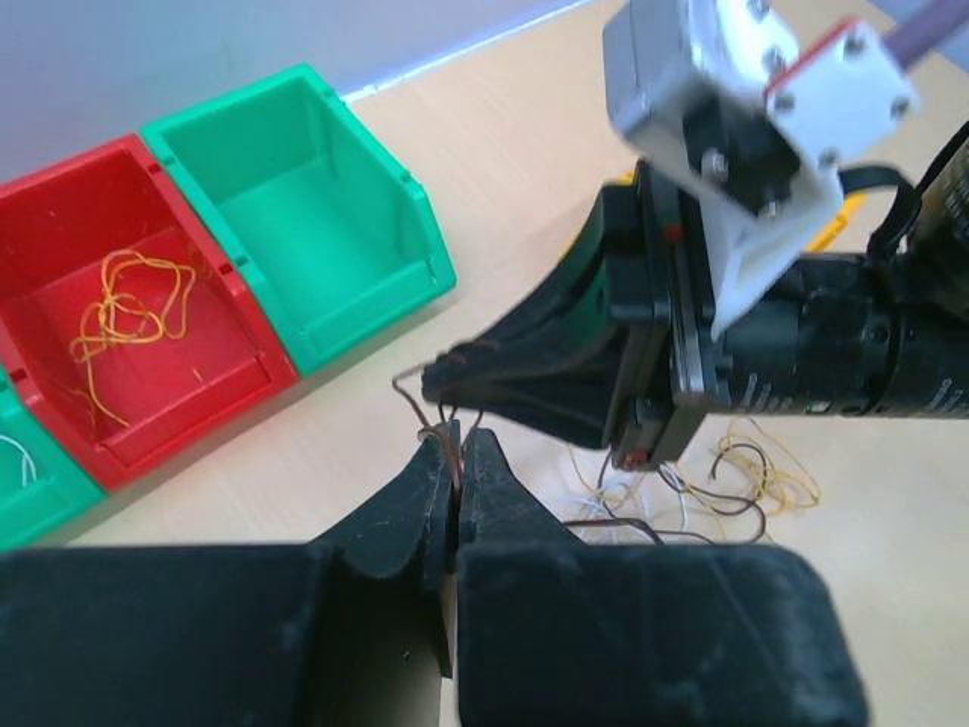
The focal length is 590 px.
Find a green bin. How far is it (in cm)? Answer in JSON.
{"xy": [327, 227], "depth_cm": 43.8}
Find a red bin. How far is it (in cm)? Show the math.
Position in the image: (109, 203)
Opposite edges: (32, 174), (194, 441)
Size in the image = √((194 − 32)² + (441 − 174)²) = 312 px
Real size ≈ 18.2 cm
Distance = focal length × real size / size in the image = 590 × 18.2 / 312 = 34.4 cm
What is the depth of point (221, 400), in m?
0.340
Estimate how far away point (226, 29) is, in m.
0.399
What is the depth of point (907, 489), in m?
0.401
